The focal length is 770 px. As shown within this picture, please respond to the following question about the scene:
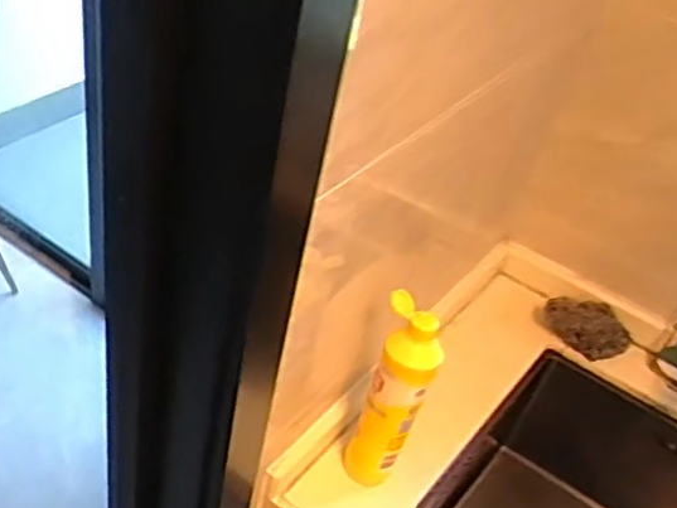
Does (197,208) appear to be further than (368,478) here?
No

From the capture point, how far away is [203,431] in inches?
25.21

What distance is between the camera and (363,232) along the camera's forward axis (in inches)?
50.44

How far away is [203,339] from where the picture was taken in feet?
1.917

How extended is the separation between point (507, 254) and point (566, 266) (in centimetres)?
8.5

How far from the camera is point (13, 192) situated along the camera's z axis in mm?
2060

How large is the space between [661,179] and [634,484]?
435 millimetres

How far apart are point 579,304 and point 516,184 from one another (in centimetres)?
18.9

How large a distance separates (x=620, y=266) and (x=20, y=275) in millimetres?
1547

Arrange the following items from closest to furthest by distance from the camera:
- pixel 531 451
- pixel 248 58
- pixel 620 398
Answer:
1. pixel 248 58
2. pixel 620 398
3. pixel 531 451

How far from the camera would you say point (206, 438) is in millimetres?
643

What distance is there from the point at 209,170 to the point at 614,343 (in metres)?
0.769

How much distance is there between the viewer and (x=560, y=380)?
114.6 cm

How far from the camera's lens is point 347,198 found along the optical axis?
127.3 cm

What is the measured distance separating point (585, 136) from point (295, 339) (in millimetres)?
487

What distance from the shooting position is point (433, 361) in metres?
0.769

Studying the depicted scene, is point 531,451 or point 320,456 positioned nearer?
point 320,456

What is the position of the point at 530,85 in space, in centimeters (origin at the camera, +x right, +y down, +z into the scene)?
(23.7, -21.0, 107.6)

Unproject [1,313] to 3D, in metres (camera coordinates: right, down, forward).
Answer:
(-0.911, 0.156, 1.987)

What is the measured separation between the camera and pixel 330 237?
1.292m

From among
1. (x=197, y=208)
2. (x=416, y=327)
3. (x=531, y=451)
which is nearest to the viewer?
(x=197, y=208)

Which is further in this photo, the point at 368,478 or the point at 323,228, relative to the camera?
the point at 323,228

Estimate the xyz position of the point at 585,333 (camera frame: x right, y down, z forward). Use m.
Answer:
(0.327, 0.112, 1.108)
